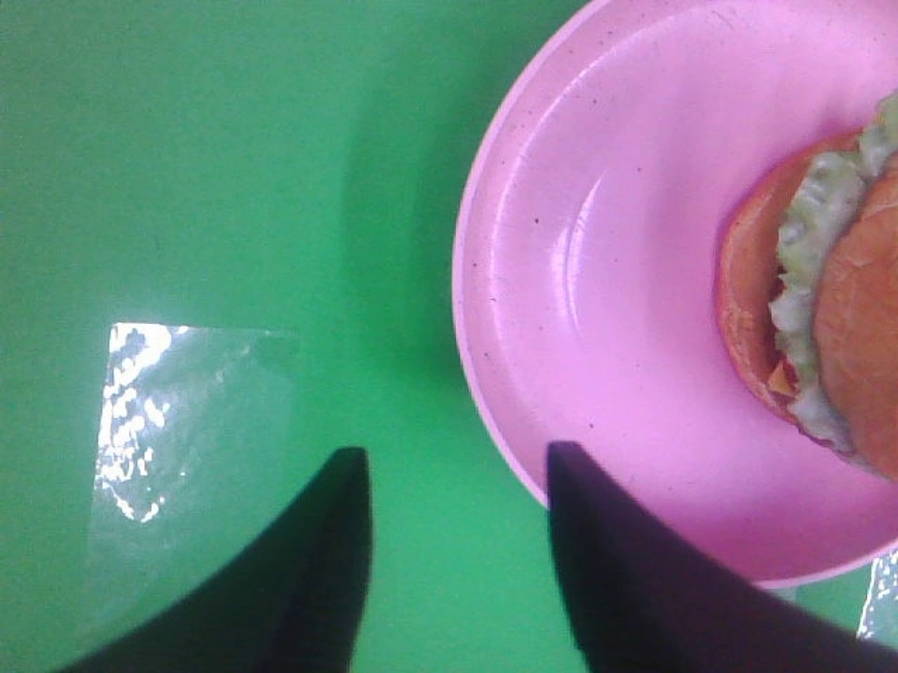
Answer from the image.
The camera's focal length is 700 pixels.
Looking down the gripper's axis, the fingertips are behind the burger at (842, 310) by 7 cm.
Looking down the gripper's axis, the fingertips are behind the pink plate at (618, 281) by 12 cm.
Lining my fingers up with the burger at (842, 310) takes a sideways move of 11 cm right.
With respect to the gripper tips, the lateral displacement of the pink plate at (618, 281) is 6 cm right.
